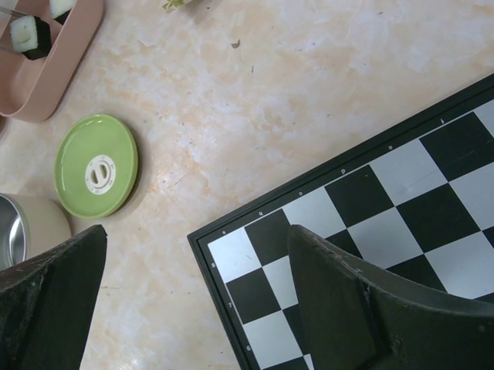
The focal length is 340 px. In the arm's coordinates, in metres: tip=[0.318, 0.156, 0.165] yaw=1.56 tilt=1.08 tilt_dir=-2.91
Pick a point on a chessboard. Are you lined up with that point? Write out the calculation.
Chessboard: at (417, 200)
Where the gripper would land if it went straight down: (265, 236)
Gap right in the image ≈ 0.108 m
Gap up in the image ≈ 0.023 m
Image right, in the arm's axes = (cos(yaw), sin(yaw)) = (cos(1.56), sin(1.56)) = (0.011, 1.000)
Image up, in the arm's axes = (-sin(yaw), cos(yaw)) = (-1.000, 0.011)
Move = gap right × image right + gap up × image up = 0.108 × (0.011, 1.000) + 0.023 × (-1.000, 0.011) = (-0.022, 0.108) m
Goal = tip + move = (0.318, 0.156) + (-0.022, 0.108) = (0.296, 0.264) m
Length of the move = √((-0.022)² + 0.108²) = 0.110 m
Lined up (within 0.02 m)? 0.110 ≥ 0.02, so no
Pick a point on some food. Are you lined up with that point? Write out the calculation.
Food: at (28, 28)
Where the gripper would land if it went straight down: (265, 236)
Gap right in the image ≈ -0.275 m
Gap up in the image ≈ 0.247 m
Image right, in the arm's axes = (cos(yaw), sin(yaw)) = (cos(1.56), sin(1.56)) = (0.011, 1.000)
Image up, in the arm's axes = (-sin(yaw), cos(yaw)) = (-1.000, 0.011)
Move = gap right × image right + gap up × image up = -0.275 × (0.011, 1.000) + 0.247 × (-1.000, 0.011) = (-0.250, -0.272) m
Goal = tip + move = (0.318, 0.156) + (-0.250, -0.272) = (0.068, -0.116) m
Length of the move = √((-0.250)² + (-0.272)²) = 0.369 m
Lined up (within 0.02 m)? 0.369 ≥ 0.02, so no
